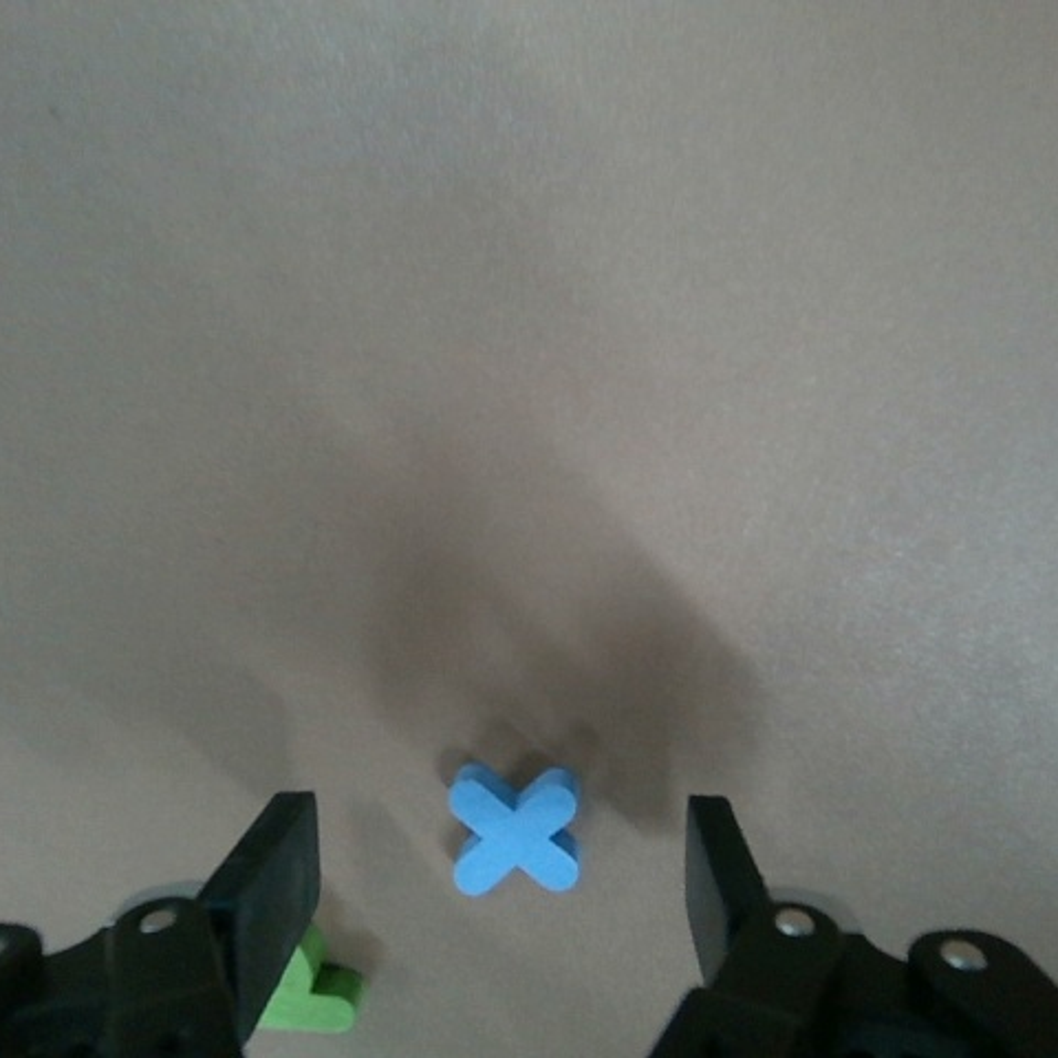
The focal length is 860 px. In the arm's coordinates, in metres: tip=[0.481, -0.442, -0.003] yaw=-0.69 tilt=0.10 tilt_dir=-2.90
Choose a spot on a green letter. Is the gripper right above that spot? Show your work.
Green letter: at (316, 990)
Where the gripper would land: (500, 861)
Gap right in the picture: about -0.038 m
Gap up in the picture: about -0.029 m
Picture right, in the arm's axes = (cos(yaw), sin(yaw)) = (cos(-0.69), sin(-0.69)) = (0.771, -0.637)
Picture up, in the arm's axes = (-sin(yaw), cos(yaw)) = (0.637, 0.771)
Move = gap right * picture right + gap up * picture up = -0.038 * (0.771, -0.637) + (-0.029) * (0.637, 0.771) = (-0.048, 0.002) m
New position = tip + move = (0.481, -0.442) + (-0.048, 0.002) = (0.433, -0.440) m
Length of the move = sqrt((-0.048)^2 + 0.002^2) = 0.048 m
Lined up (within 0.02 m)? 0.048 >= 0.02, so no
